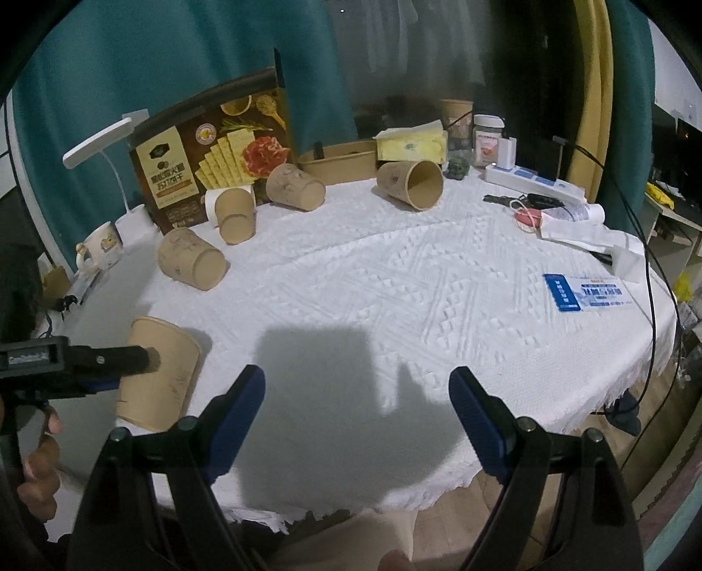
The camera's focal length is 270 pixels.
Query: Work out how far pixel (474, 203) is from the camera's viewpoint.
(1) 17 centimetres
(2) 159 centimetres
(3) 76 centimetres
(4) 36 centimetres
Result: 4
Query: Which of pixel (263, 419) and pixel (489, 290) is the camera farther from?
(1) pixel (263, 419)
(2) pixel (489, 290)
Result: 2
Query: Compute the depth of pixel (405, 394) in camera coordinates.
(1) 41 centimetres
(2) 27 centimetres
(3) 18 centimetres
Result: 3
Query: Need to know if pixel (274, 164) is further from the camera than pixel (327, 499).
(1) Yes
(2) No
Result: 1
Query: I'd like to know the distance between pixel (274, 164) and pixel (327, 499).
(1) 29 centimetres
(2) 48 centimetres
Result: 2
